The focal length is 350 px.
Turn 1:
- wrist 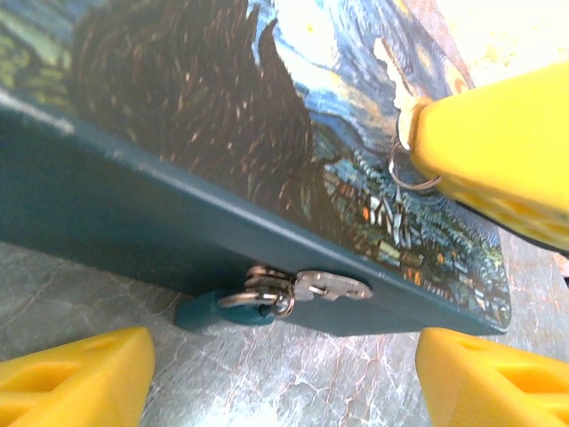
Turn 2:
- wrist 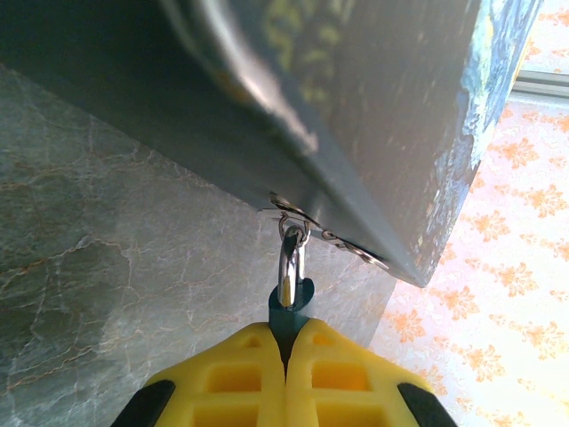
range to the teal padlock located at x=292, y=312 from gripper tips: 1.3 centimeters.
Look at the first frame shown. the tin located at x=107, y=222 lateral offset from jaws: Left 3.7 centimeters.
